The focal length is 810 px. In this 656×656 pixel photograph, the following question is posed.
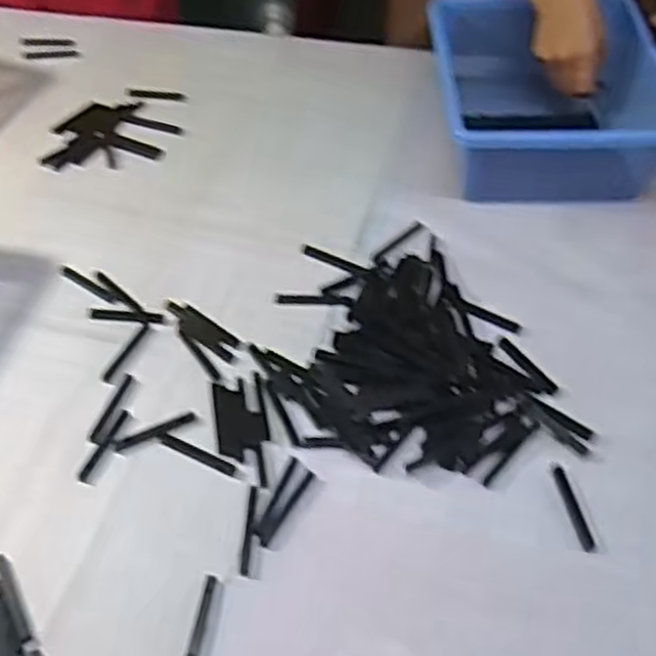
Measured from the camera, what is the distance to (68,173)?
971mm

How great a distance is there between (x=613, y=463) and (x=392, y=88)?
647 mm

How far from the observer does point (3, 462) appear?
68.0cm

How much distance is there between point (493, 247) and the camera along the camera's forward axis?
90.8 centimetres

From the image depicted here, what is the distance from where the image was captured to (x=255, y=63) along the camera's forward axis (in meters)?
1.172

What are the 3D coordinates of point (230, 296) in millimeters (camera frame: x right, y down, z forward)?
(-100, -31, 813)

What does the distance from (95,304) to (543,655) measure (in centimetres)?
52.1

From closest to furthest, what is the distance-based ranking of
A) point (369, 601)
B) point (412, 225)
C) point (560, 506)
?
point (369, 601), point (560, 506), point (412, 225)

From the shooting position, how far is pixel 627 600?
600 millimetres

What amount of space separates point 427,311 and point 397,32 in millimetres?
587

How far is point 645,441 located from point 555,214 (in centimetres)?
31.6

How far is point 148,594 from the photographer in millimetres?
594

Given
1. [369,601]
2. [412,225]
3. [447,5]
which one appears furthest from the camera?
[447,5]

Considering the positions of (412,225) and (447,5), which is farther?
(447,5)

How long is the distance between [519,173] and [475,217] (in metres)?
0.067

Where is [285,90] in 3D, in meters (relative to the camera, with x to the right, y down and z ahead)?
(-0.062, -0.322, 1.118)

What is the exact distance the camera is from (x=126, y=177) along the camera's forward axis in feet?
3.178

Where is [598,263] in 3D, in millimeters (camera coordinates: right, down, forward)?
(280, -66, 883)

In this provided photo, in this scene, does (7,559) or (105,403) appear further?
(105,403)

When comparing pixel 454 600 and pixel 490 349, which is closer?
pixel 454 600

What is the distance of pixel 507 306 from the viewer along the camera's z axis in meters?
0.856

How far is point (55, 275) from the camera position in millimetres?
841

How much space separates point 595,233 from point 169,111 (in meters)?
0.554
